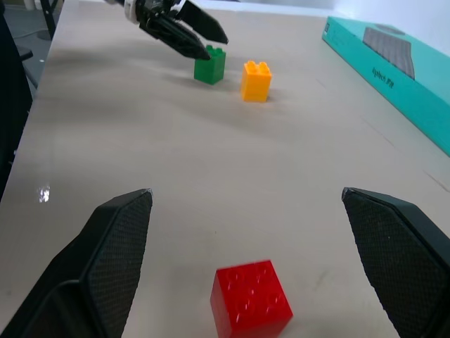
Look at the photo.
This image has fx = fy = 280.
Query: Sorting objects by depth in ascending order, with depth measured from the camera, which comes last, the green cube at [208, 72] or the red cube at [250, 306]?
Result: the green cube
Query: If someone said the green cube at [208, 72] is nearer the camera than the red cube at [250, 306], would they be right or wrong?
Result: wrong
